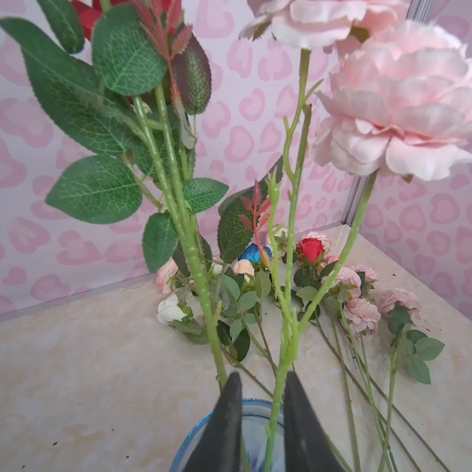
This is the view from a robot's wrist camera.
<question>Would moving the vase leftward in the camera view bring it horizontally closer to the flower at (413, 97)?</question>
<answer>no</answer>
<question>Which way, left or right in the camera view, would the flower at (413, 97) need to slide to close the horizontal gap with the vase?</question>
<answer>left</answer>
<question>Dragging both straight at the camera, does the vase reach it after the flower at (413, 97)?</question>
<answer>yes</answer>
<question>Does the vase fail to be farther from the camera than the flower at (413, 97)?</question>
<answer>no</answer>
